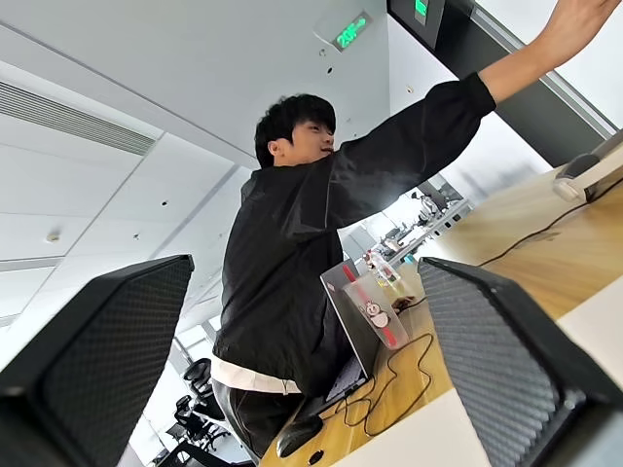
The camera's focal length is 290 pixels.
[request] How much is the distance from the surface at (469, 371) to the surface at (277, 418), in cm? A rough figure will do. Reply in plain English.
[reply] Estimated: 80 cm.
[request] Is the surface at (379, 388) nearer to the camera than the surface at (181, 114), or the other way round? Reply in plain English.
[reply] The surface at (379, 388) is nearer the lens.
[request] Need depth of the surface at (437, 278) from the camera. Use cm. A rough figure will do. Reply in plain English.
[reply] Roughly 8 cm from the viewpoint.
